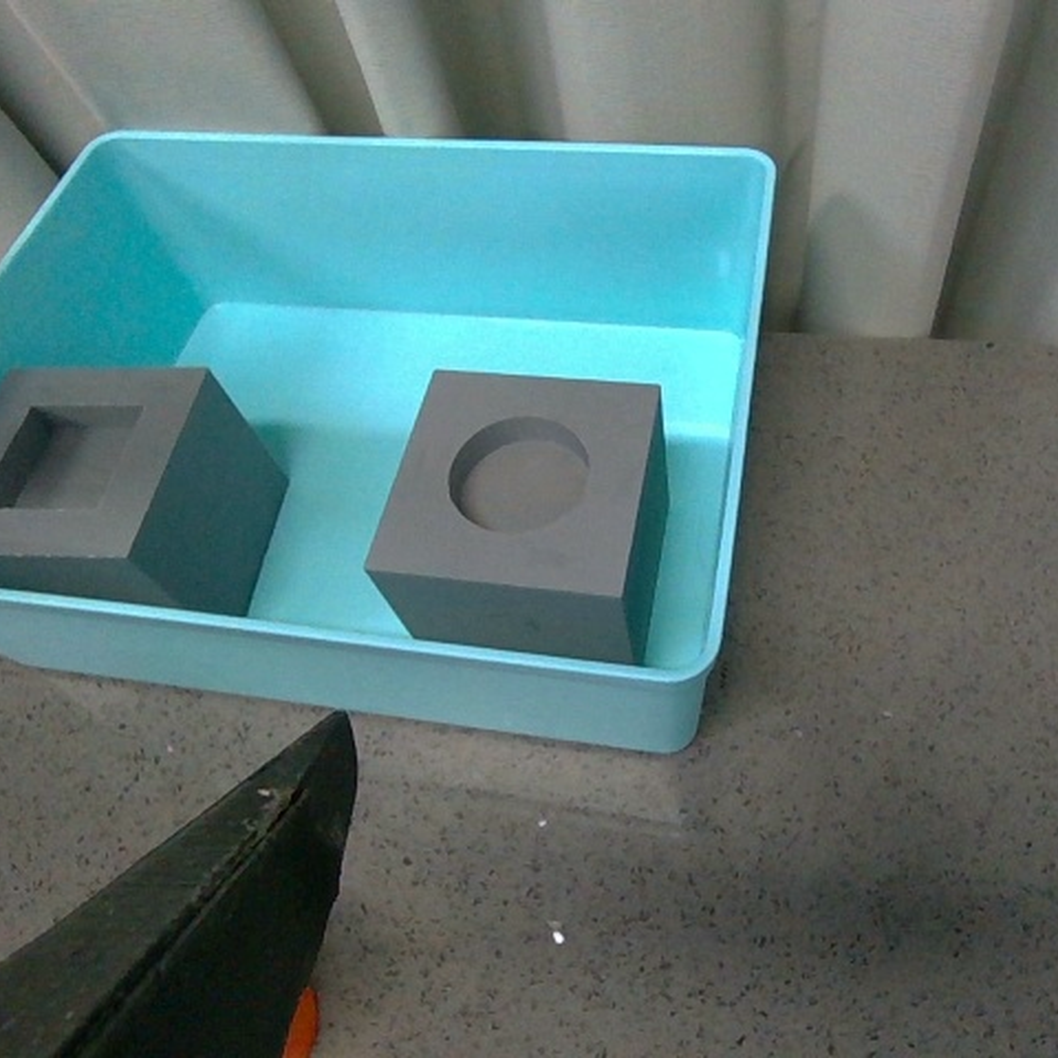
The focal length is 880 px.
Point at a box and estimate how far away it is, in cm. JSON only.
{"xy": [325, 274], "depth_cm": 45.4}
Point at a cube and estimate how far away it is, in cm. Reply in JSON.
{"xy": [124, 486], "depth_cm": 32.3}
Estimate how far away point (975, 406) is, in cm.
41.2
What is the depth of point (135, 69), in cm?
37.3
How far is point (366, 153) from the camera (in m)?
0.39
